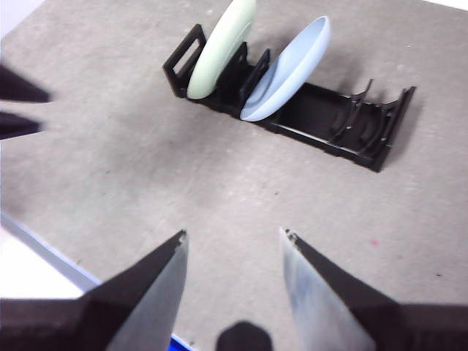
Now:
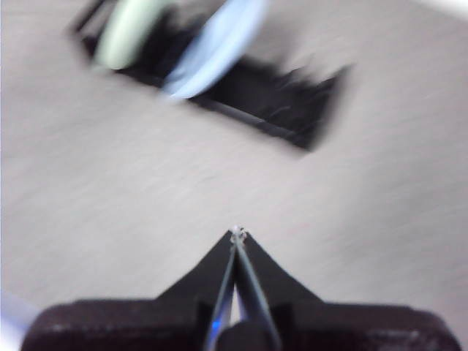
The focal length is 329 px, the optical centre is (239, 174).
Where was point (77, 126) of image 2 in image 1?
[164, 148]
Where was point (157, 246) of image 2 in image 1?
[229, 252]
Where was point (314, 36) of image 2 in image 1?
[377, 64]
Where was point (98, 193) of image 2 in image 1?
[179, 204]
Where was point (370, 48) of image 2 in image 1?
[434, 73]
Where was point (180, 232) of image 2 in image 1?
[249, 241]
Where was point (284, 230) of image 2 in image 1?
[350, 244]
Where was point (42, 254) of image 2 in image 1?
[133, 254]
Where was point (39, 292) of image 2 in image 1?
hidden
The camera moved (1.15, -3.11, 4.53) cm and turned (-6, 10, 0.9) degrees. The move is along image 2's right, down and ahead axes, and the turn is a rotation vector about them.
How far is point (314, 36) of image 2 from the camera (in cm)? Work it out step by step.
Same point in image 1: (377, 64)
Lens distortion: small
Corrected for the turn = (377, 64) rotated by (6, -10, -0.9) degrees = (316, 30)
Parallax in y = 30 - 36 = -6 px, too small to triangulate
Depth: about 60.3 cm
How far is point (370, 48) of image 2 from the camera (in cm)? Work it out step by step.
Same point in image 1: (434, 73)
Lens distortion: small
Corrected for the turn = (434, 73) rotated by (6, -10, -0.9) degrees = (367, 42)
Parallax in y = 42 - 48 = -6 px, too small to triangulate
Depth: about 60.1 cm
